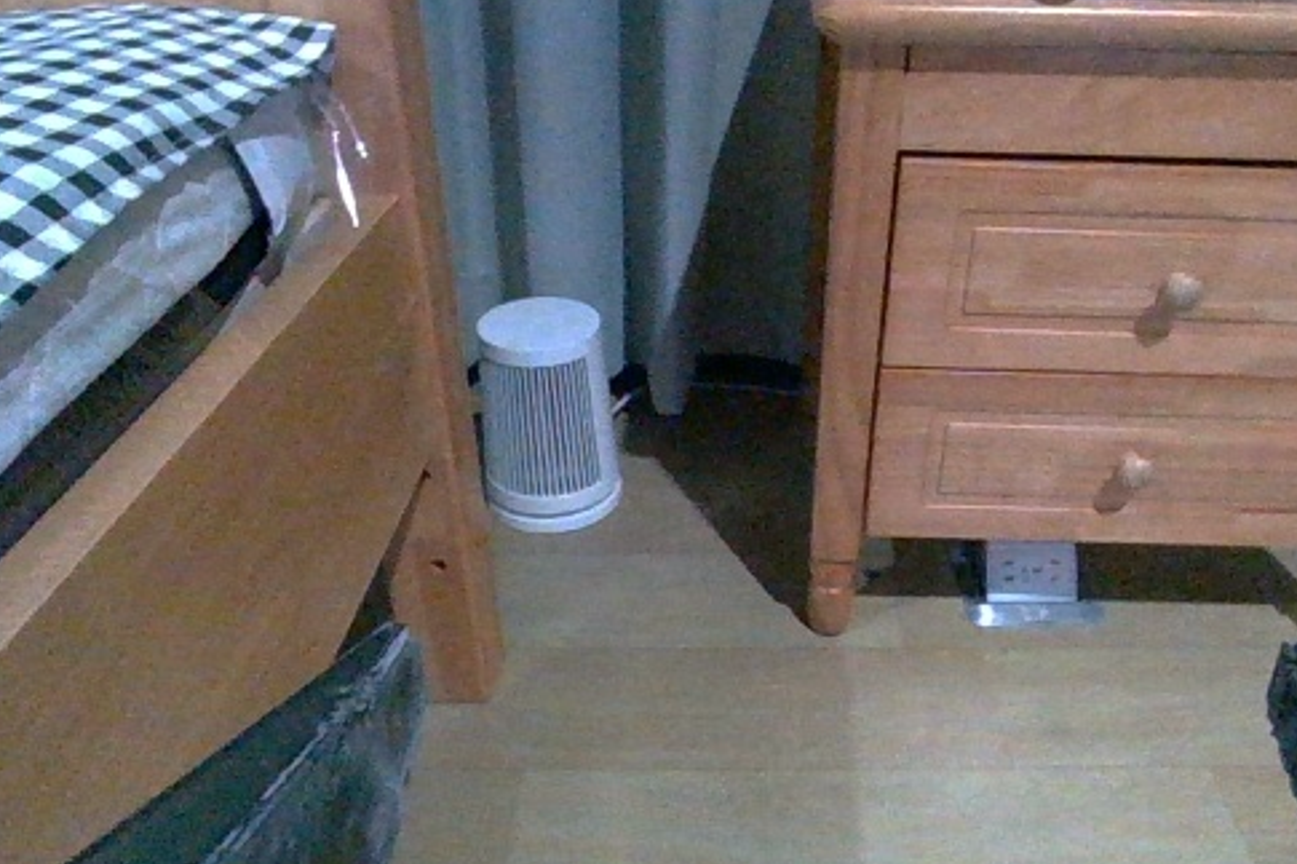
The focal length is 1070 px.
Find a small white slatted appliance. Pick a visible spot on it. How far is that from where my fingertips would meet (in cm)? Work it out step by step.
Where the fingertips would meet: pixel (843, 673), depth ≈ 10.2 cm
Small white slatted appliance: pixel (552, 466), depth ≈ 103.4 cm
Ahead = object depth - fingertip depth = 103.4 - 10.2 = 93.2 cm
Right of the fingertips ≈ -20.0 cm
Down from the fingertips ≈ -0.3 cm
Straight-line distance = √(ahead² + right² + down²) = √(93.2² + (-20.0)² + (-0.3)²) = 95.3 cm
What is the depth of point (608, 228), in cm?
109.5
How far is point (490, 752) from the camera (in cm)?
80.4
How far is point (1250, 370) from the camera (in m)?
0.754
